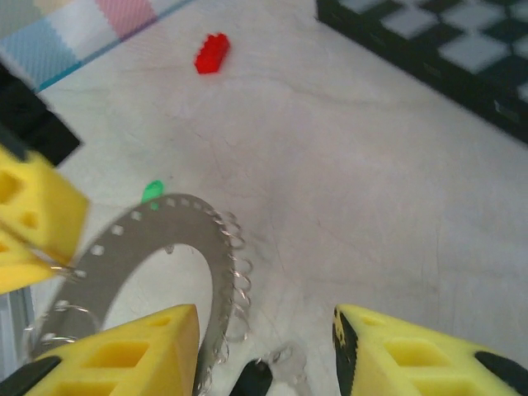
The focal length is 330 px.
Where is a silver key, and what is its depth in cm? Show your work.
Pixel: (286, 362)
Opposite edges: (277, 381), (305, 365)
Span in the image = √((305 - 277)² + (381 - 365)²) = 32 px
Real span ≈ 2.2 cm
Distance from the camera = focal length × real span / span in the image = 330 × 2.2 / 32 = 22.7 cm
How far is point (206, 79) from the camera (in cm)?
44.3
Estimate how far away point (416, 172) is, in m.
0.277
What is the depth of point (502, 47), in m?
0.277
